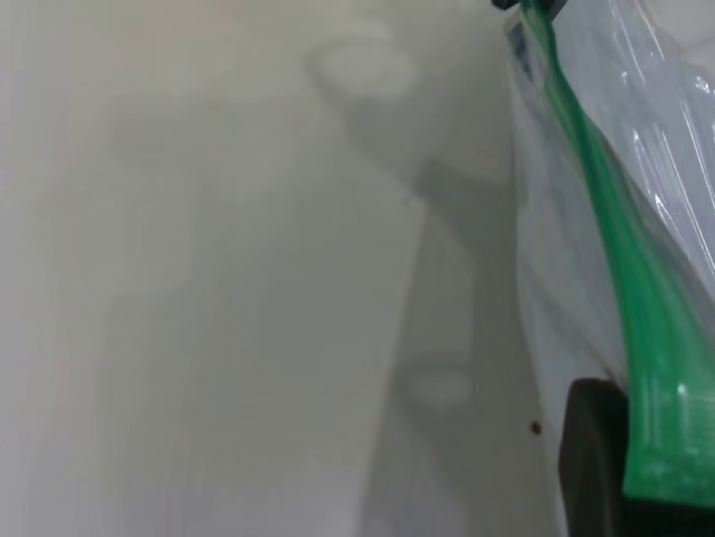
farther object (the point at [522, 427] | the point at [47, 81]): the point at [47, 81]
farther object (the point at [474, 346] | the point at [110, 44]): the point at [110, 44]
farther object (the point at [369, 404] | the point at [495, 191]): the point at [495, 191]
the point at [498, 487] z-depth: 10.3 in
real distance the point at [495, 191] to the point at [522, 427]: 4.4 in
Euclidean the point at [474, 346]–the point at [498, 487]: 2.3 in
